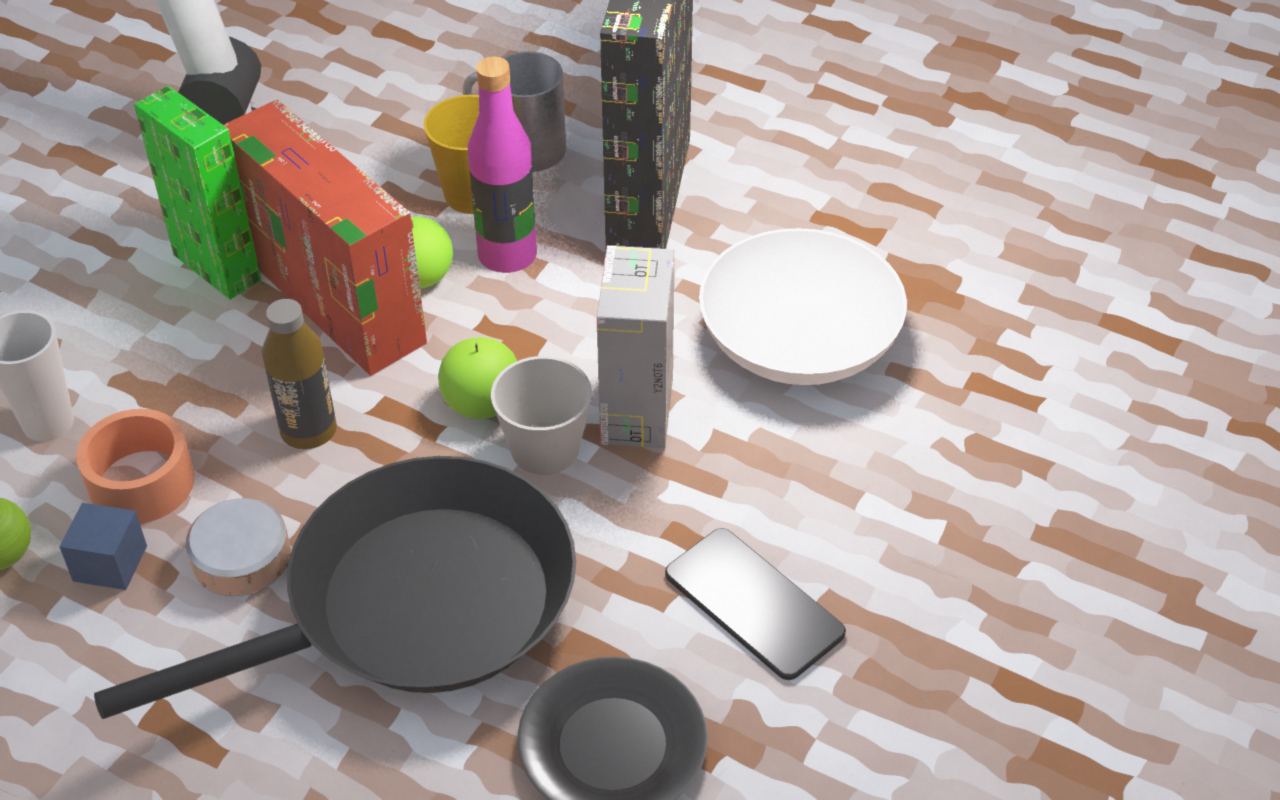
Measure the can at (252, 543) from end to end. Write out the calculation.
Real size ≈ 8.3 cm
Edges: (189, 558), (287, 535)
Size in pixels = √((287 − 189)² + (558 − 535)²) = 101 px
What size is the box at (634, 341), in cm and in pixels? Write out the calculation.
Real size ≈ 18.4 cm
Edges: (633, 445), (636, 247)
Size in pixels = √((636 − 633)² + (445 − 247)²) = 198 px
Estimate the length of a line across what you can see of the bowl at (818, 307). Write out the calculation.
Real size ≈ 19.2 cm
Edges: (701, 307), (905, 307)
Size in pixels = 905 − 701 = 204 px
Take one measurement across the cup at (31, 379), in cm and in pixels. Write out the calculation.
Real size ≈ 12.0 cm
Edges: (17, 311), (44, 440)
Size in pixels = √((44 − 17)² + (440 − 311)²) = 132 px
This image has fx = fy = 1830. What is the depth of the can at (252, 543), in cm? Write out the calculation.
Depth = focal length × real size / size in pixels = 1830 × 8.3 / 101 = 150.4 cm
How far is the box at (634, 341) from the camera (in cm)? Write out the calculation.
Depth = focal length × real size / size in pixels = 1830 × 18.4 / 198 = 170.1 cm
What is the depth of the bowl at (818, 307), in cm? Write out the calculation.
Depth = focal length × real size / size in pixels = 1830 × 19.2 / 204 = 172.2 cm
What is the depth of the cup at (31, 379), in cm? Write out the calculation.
Depth = focal length × real size / size in pixels = 1830 × 12.0 / 132 = 166.4 cm
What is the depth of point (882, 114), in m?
1.986
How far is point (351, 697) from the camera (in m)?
1.486
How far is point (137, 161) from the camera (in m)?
1.939
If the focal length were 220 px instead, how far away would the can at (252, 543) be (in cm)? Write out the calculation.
Depth = focal length × real size / size in pixels = 220 × 8.3 / 101 = 18.1 cm
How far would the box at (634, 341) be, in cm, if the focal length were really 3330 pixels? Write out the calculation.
Depth = focal length × real size / size in pixels = 3330 × 18.4 / 198 = 309.5 cm
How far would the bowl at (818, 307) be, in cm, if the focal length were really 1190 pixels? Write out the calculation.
Depth = focal length × real size / size in pixels = 1190 × 19.2 / 204 = 112.0 cm
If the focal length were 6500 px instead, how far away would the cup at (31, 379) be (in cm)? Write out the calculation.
Depth = focal length × real size / size in pixels = 6500 × 12.0 / 132 = 590.9 cm
